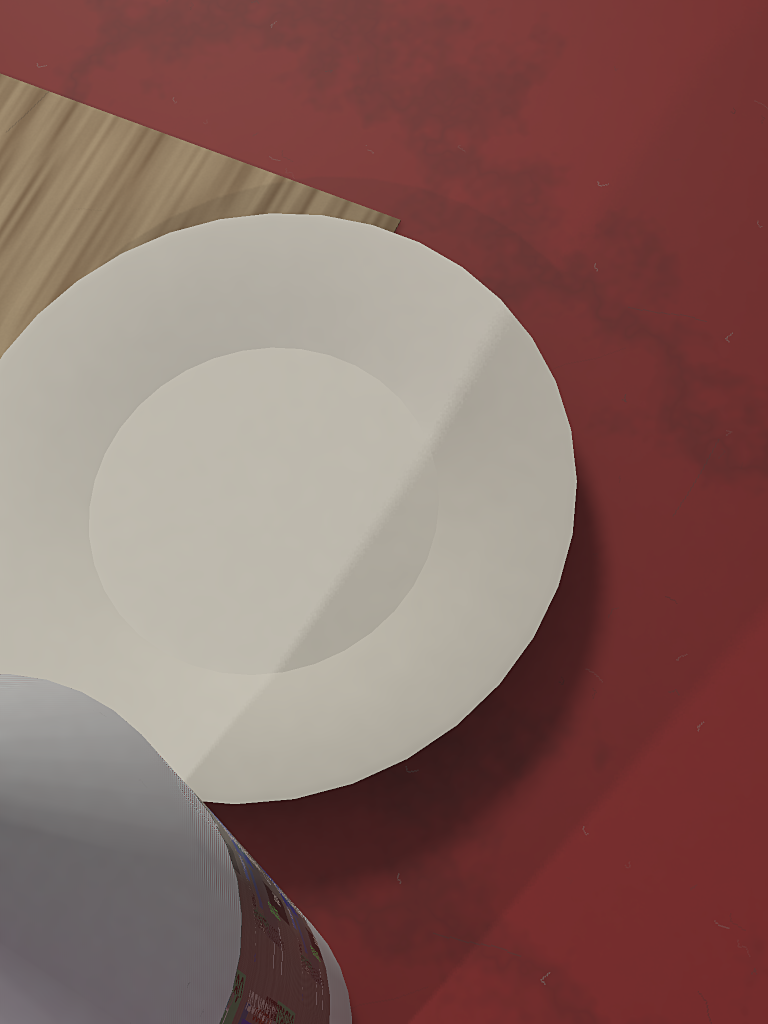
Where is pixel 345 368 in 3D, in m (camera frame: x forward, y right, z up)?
(0.516, -0.011, 0.042)

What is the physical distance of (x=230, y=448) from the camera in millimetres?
511

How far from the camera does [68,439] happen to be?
1.682ft

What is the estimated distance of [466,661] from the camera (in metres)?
0.467

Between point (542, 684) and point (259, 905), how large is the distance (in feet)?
0.529

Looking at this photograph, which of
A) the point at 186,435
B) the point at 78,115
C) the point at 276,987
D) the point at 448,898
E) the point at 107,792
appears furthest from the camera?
the point at 78,115

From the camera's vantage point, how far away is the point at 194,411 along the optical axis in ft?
1.695

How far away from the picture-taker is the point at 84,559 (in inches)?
19.72

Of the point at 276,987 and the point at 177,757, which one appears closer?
the point at 276,987

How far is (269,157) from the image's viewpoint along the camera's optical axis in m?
0.555

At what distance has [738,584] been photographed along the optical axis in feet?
1.580

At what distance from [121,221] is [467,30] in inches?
5.04

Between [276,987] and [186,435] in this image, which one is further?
[186,435]

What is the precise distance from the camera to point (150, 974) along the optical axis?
26.7cm

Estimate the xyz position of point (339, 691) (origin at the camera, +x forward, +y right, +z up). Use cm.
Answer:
(47.2, -1.2, -4.9)

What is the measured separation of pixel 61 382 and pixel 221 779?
0.438 feet
